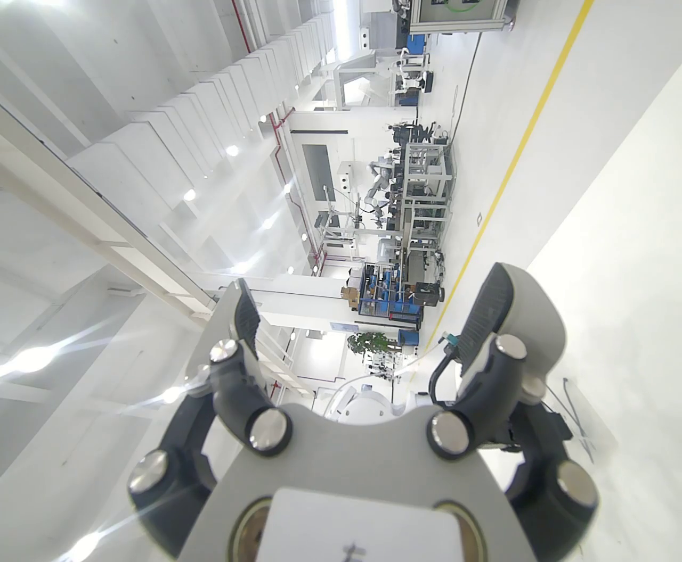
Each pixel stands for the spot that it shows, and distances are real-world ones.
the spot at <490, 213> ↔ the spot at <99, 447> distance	756 cm
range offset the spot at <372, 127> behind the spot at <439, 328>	351 cm
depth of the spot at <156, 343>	515 cm
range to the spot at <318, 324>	609 cm
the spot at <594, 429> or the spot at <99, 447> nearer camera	the spot at <594, 429>
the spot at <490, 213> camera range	242 cm
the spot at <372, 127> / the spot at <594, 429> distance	860 cm
